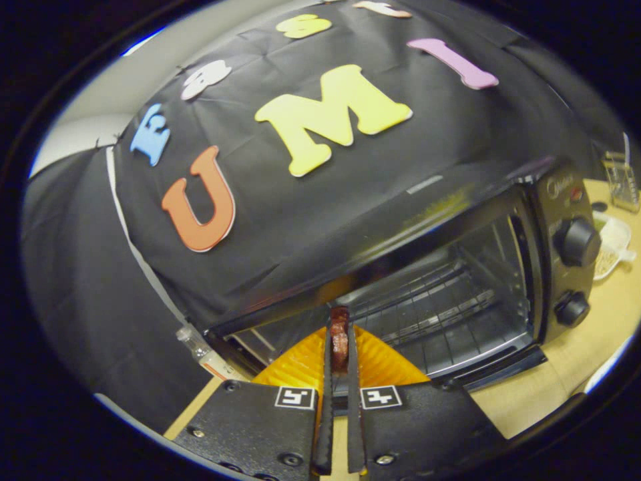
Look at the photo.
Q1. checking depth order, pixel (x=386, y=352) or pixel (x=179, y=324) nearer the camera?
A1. Pixel (x=386, y=352)

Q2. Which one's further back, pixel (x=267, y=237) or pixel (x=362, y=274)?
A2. Pixel (x=267, y=237)

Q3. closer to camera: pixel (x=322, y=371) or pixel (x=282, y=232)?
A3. Pixel (x=322, y=371)

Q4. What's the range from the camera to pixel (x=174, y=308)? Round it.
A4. 67 centimeters

